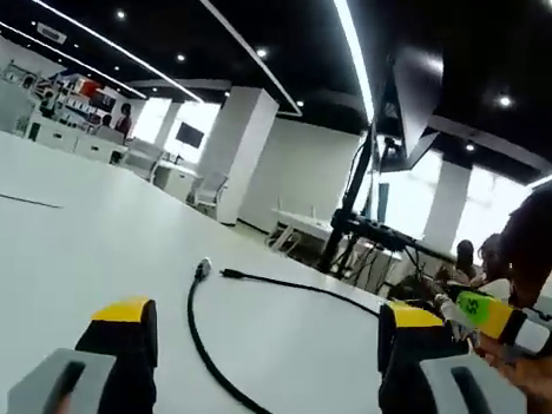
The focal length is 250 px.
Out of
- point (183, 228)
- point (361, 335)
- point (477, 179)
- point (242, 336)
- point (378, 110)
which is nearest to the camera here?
point (242, 336)

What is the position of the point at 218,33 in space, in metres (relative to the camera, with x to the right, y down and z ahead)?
(-0.866, -2.670, 3.093)

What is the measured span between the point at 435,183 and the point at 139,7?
6.051 metres

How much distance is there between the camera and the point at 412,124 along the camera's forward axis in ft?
2.392

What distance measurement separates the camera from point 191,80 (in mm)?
5181

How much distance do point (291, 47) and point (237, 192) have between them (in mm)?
2666

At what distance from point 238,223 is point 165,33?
4.074 meters

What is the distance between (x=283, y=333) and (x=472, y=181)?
511.5 cm

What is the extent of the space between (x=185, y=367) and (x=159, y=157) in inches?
105.73

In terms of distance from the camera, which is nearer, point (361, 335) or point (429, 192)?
point (361, 335)

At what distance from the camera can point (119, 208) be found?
0.410 meters

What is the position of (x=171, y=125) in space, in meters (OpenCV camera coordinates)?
(-2.603, -2.001, 5.576)

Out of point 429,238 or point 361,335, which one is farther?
point 429,238

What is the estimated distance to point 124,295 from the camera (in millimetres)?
183

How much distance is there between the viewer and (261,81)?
4.417 m

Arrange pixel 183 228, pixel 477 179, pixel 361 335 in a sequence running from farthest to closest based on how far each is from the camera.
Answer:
pixel 477 179, pixel 183 228, pixel 361 335

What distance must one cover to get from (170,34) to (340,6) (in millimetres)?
3265

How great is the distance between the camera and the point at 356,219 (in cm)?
57.9

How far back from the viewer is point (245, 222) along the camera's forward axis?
566.7 centimetres

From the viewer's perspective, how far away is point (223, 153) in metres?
4.275

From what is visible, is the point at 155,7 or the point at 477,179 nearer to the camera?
the point at 155,7

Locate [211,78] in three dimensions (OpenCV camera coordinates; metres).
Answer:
(-1.401, -2.809, 4.809)

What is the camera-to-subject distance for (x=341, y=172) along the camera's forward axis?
4.911 meters
